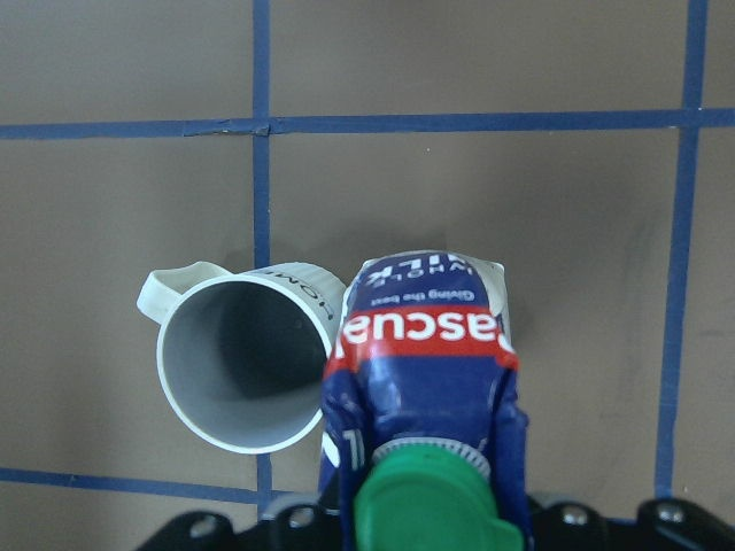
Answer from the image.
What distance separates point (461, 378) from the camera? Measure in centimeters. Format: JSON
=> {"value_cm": 12.5}
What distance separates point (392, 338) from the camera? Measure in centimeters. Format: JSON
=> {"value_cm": 13.3}
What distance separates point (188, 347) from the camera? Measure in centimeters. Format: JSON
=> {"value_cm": 26.3}
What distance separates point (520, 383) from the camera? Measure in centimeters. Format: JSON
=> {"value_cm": 31.7}
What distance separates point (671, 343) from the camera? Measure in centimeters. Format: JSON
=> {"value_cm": 30.3}
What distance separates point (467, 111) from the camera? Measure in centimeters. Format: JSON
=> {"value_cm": 30.3}
